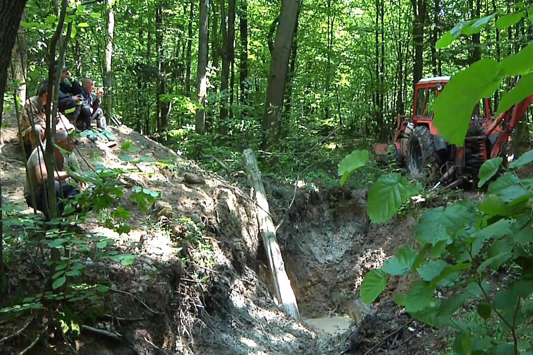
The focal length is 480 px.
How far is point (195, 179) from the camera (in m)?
7.285
